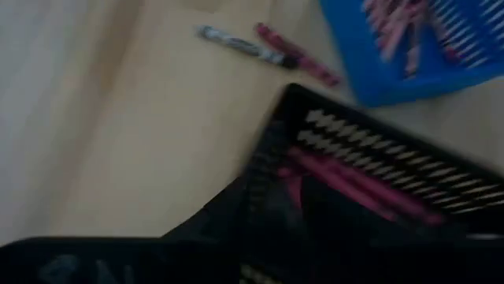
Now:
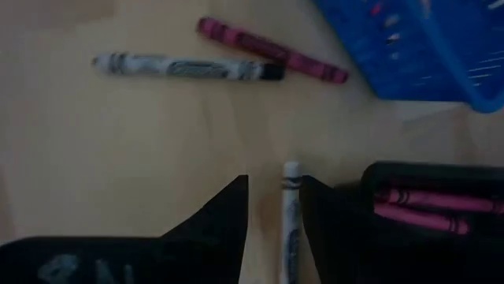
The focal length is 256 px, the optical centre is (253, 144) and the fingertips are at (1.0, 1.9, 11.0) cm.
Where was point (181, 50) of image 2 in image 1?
[242, 36]
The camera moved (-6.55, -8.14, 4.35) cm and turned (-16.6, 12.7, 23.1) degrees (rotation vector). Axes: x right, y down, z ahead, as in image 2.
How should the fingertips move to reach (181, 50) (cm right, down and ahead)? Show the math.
Match in image 1: (242, 36)
Lens distortion: small
With the camera's turn undone = (242, 36) rotated by (16.6, -12.7, -23.1) degrees = (106, -45)
Disparity in y = -45 - 50 = -95 px
Pixels from centre = -45 - 144 = -189 px
Depth = (focal length * move down - pixels from centre * move ahead) / disparity = (256 * (-8.14) - (-189) * 4.35) / (-95) = (-2083.84 - (-822.15)) / (-95) = -1261.69 / (-95) = 13.3 cm
Right of the camera = (x - centre x) * depth / focal length = (181 - 253) * 13.3 / 256 = -3.7 cm
Down from the camera = (y - centre y) * depth / focal length = (50 - 144) * 13.3 / 256 = -4.9 cm
Offset = (right, down, depth) - fingertips = (-3.7, -4.9, 13.3) - (1.0, 1.9, 11.0) = (-4.7, -6.8, 2.3) cm
Would closing now pinch that exact spot? no
